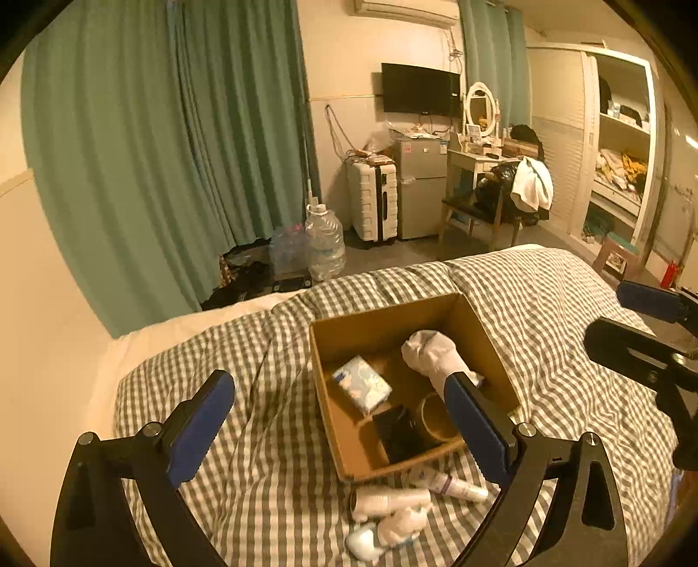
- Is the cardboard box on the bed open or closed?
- Open
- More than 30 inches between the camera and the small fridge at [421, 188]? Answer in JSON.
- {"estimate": true}
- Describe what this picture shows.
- Robot grippers reach over a bed with a checked cover, where a cardboard box holds a few items and some white bottles lie beside it, with a suitcase, small fridge, screen and wardrobe in the room behind.
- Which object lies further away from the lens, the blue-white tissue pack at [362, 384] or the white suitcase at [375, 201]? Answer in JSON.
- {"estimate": "white suitcase"}
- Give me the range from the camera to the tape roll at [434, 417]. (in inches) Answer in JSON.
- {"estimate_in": 13.0}
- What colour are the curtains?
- The curtains are a muted green-blue.
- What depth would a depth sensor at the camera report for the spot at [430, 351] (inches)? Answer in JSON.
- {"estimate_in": 13.4}
